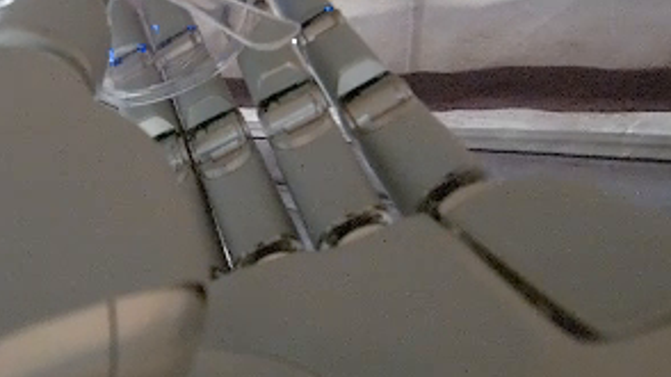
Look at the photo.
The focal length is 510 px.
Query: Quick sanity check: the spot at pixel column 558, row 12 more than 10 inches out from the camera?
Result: yes
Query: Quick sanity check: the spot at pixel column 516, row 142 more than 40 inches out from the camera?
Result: no
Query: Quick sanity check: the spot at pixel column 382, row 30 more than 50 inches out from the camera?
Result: no
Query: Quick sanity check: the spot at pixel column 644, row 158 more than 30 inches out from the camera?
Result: no
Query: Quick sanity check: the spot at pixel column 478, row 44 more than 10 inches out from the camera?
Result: yes
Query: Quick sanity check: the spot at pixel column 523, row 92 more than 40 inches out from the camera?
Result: no
